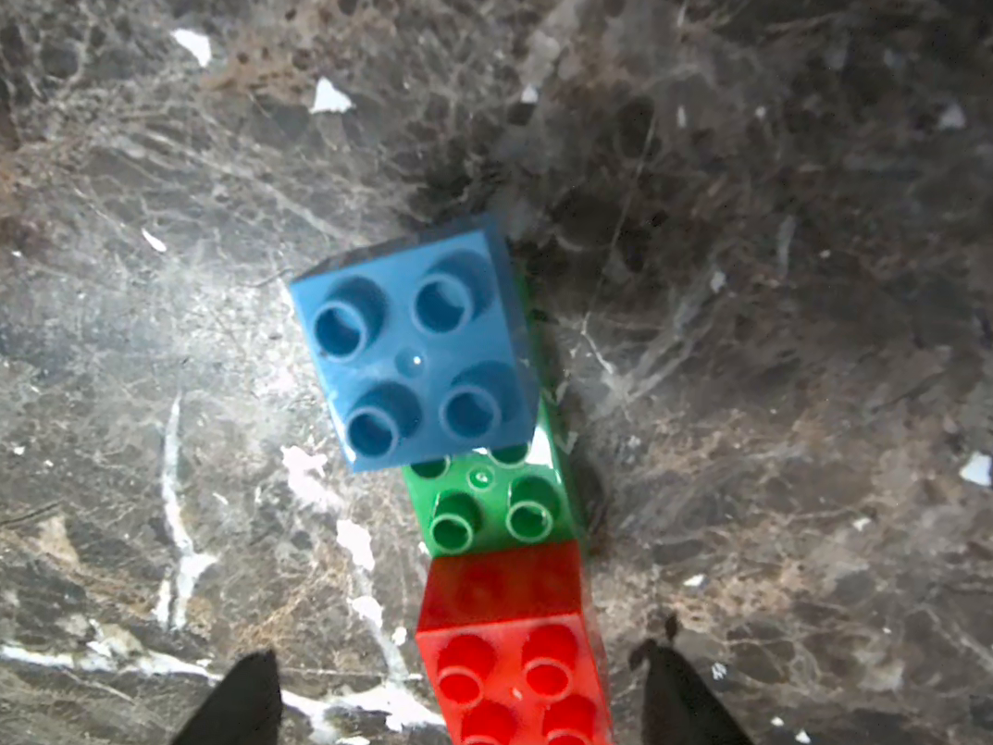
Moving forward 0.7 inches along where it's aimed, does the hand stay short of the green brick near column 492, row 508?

yes

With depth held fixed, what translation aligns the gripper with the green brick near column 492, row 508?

right by 0.3 inches; up by 0.0 inches

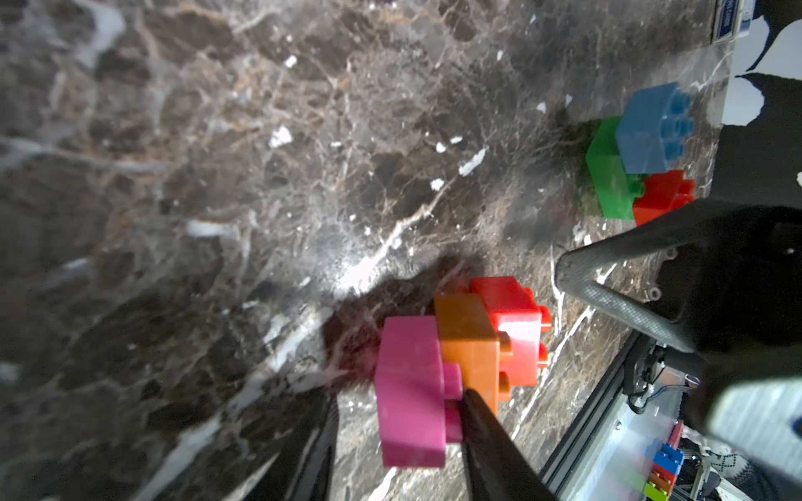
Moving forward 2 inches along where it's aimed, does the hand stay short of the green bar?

yes

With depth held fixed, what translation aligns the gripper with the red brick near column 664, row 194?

right by 7.1 inches; up by 1.2 inches

